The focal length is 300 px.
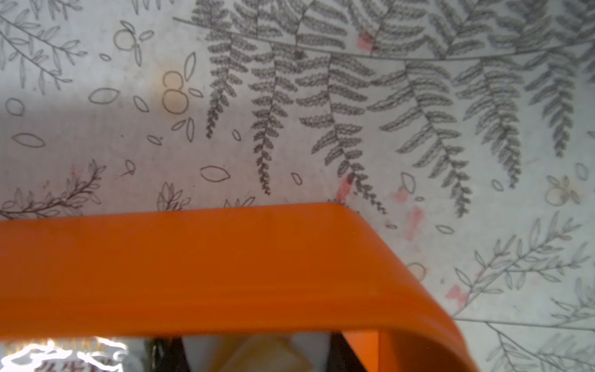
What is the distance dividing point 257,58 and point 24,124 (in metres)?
0.084

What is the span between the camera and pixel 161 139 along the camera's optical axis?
0.324 ft

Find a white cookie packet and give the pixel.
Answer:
[253, 370]

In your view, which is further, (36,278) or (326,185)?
(326,185)

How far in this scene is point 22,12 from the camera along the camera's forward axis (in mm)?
84

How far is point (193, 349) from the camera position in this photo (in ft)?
0.246

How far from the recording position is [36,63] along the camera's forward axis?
88 mm

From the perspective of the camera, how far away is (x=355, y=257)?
2.87 inches

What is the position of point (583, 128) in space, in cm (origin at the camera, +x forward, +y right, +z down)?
(11.5, 9.7, -1.9)

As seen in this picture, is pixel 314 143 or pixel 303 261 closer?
pixel 303 261

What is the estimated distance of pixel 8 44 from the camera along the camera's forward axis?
8.6 cm

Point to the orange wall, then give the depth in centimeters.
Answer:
(161,278), 6.1 centimeters

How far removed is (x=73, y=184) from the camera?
3.88 inches

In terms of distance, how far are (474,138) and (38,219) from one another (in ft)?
0.522

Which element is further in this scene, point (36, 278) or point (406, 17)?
point (406, 17)

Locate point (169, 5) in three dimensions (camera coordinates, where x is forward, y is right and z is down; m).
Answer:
(0.090, -0.041, -0.054)

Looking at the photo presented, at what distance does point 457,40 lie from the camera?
10.3 cm

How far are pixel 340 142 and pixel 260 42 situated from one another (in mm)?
42

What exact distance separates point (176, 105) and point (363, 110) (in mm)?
64
